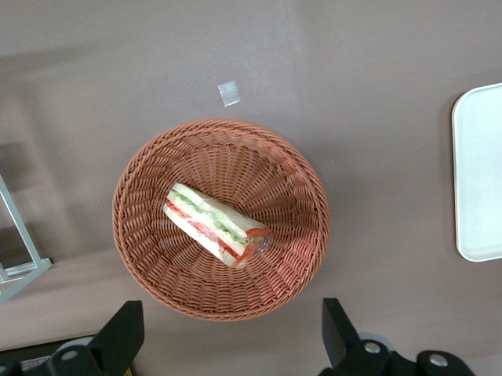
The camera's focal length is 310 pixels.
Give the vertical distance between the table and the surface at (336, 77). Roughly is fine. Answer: It's 0 mm up.
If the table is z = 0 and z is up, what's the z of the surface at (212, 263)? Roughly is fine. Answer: Its height is 15 mm.
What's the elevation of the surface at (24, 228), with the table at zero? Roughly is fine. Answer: It's 16 mm up.
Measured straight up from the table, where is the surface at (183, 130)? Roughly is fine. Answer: It's 56 mm up.
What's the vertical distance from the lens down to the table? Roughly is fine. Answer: It's 442 mm up.
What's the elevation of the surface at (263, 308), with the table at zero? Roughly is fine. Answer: It's 58 mm up.
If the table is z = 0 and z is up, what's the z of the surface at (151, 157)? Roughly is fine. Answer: Its height is 48 mm.
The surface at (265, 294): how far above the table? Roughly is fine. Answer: Its height is 39 mm.
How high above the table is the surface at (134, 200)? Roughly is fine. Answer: Its height is 39 mm.
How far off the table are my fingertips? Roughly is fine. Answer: The drop is 298 mm.
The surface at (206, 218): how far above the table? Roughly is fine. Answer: It's 89 mm up.
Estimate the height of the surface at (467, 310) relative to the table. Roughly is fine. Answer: It's 0 mm up.
